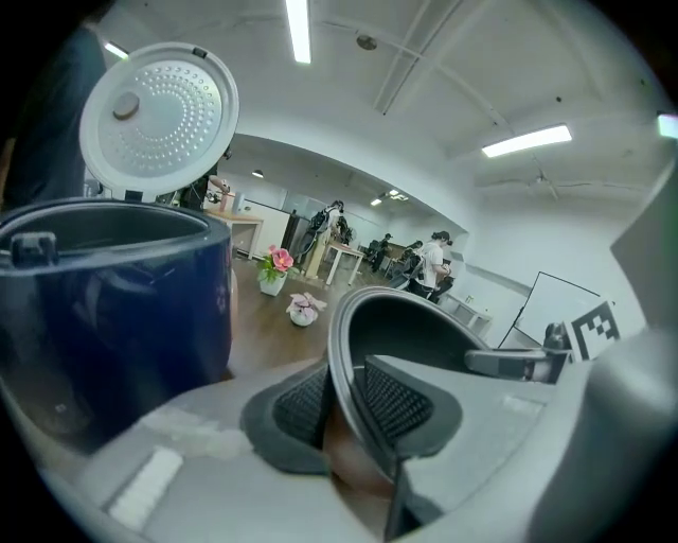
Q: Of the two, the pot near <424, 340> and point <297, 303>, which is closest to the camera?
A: the pot near <424, 340>
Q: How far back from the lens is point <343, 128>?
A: 217 centimetres
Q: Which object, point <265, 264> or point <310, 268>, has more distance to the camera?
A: point <310, 268>
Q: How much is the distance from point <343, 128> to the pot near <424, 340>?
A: 329 centimetres
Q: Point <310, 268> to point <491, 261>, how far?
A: 340 centimetres
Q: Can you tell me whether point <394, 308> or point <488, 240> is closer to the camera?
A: point <394, 308>
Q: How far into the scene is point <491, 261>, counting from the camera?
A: 240 centimetres
